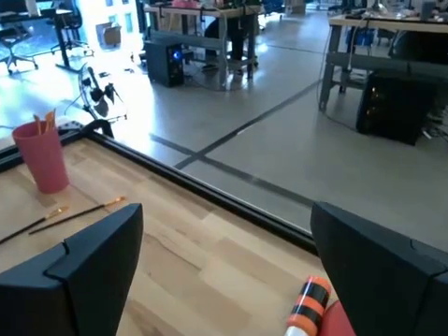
Width-wise, the pink cup at column 40, row 146 comes in at seven centimetres.
The estimate for the length of the pink cup at column 40, row 146 is fourteen centimetres.
The distance from the camera to the pink cup at column 40, row 146 is fifty-five centimetres.
